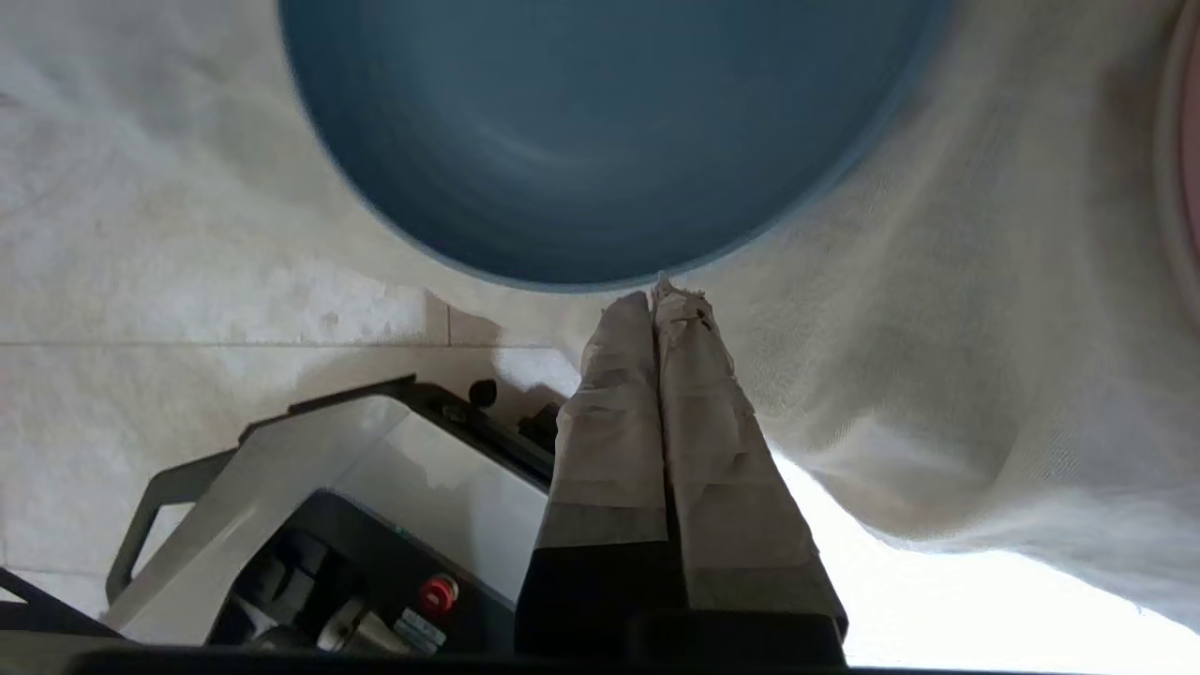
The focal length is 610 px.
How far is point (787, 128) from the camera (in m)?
0.160
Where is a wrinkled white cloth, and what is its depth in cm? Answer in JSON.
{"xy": [960, 334], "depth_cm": 15.6}
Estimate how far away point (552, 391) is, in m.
0.731
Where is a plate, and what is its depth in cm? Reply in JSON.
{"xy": [577, 139], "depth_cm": 17.9}
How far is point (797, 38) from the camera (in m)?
0.158
